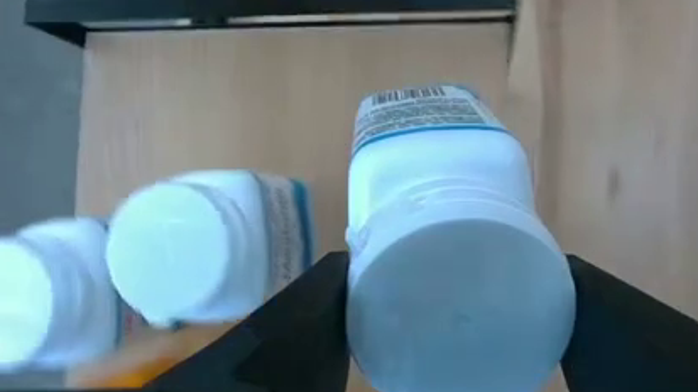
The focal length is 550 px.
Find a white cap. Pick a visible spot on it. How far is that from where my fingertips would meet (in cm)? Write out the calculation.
Where the fingertips would meet: pixel (454, 278), depth ≈ 11.0 cm
White cap: pixel (174, 247), depth ≈ 15.5 cm
Forward = object depth - fingertip depth = 15.5 - 11.0 = 4.5 cm
Right of the fingertips ≈ -7.5 cm
Down from the fingertips ≈ -0.1 cm
Distance = √(forward² + right² + down²) = √(4.5² + (-7.5)² + (-0.1)²) = 8.7 cm
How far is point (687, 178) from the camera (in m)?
0.349
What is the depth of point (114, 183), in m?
0.250
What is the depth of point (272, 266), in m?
0.184
